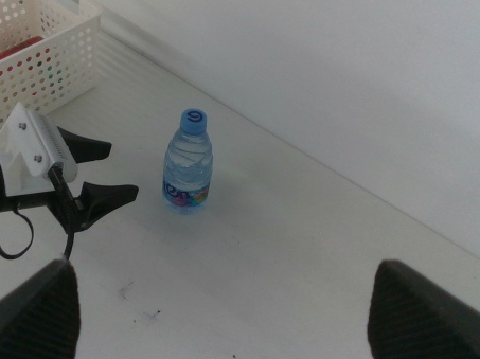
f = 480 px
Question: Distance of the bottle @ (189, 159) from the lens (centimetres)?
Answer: 58.4 cm

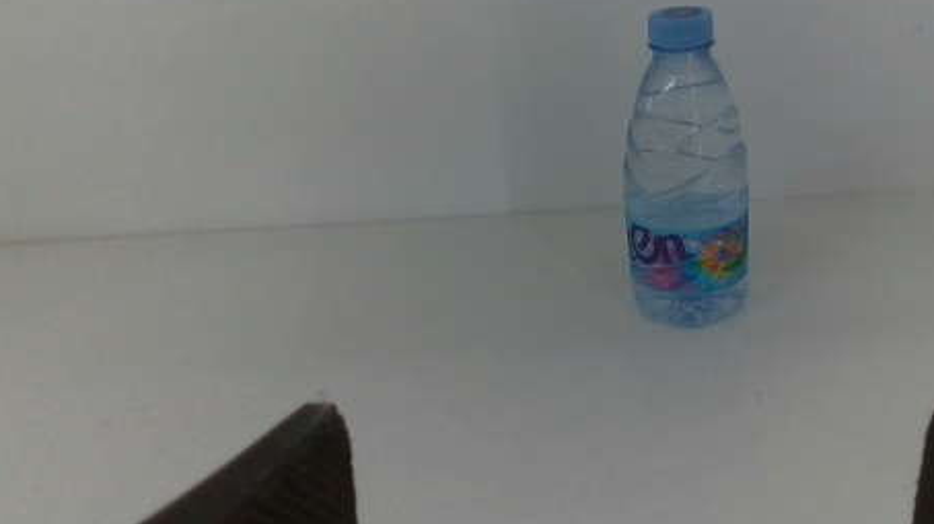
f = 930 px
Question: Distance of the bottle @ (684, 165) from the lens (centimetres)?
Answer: 46.5 cm

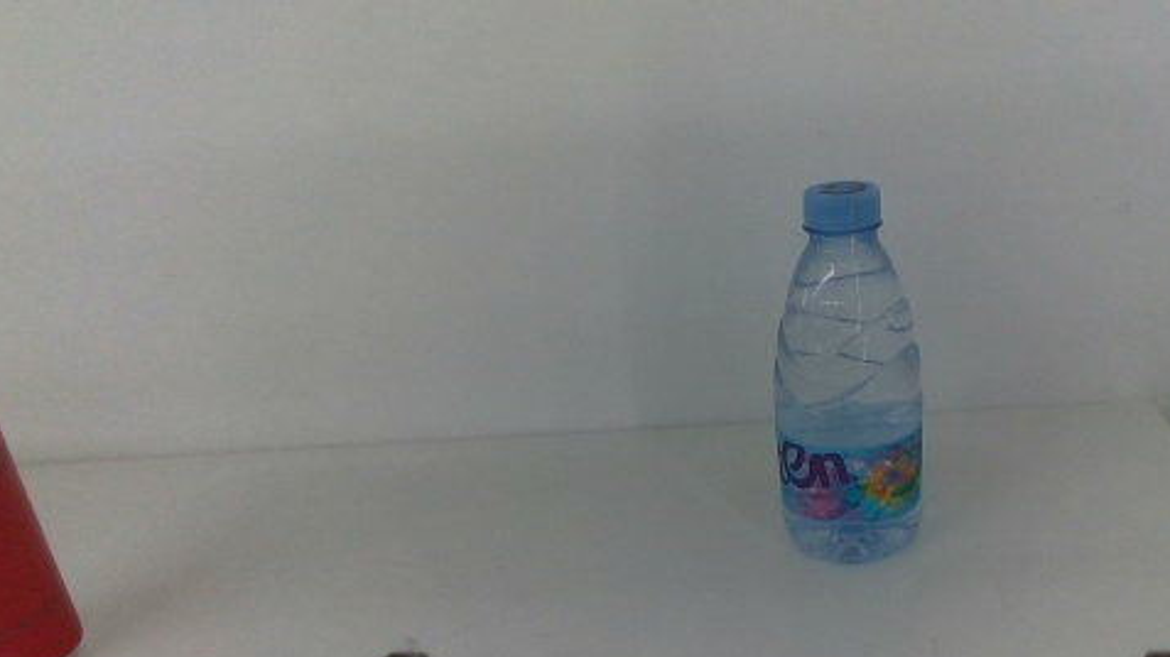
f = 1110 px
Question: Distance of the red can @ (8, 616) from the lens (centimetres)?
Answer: 45.8 cm

